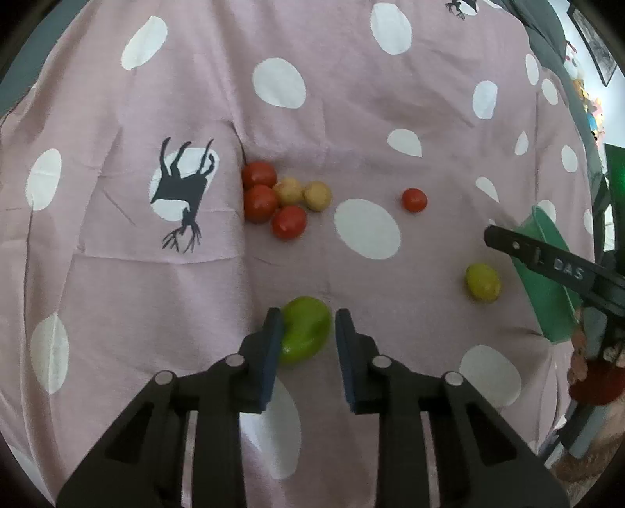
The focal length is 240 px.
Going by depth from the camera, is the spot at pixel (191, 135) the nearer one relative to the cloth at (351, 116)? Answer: yes
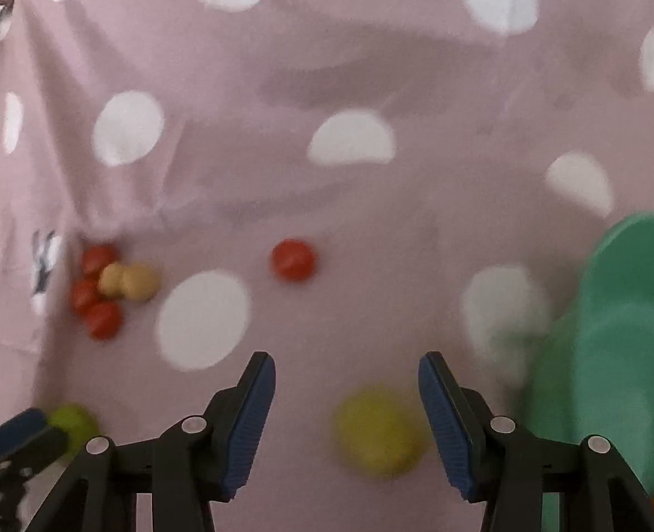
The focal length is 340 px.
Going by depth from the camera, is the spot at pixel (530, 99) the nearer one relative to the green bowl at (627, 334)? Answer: no
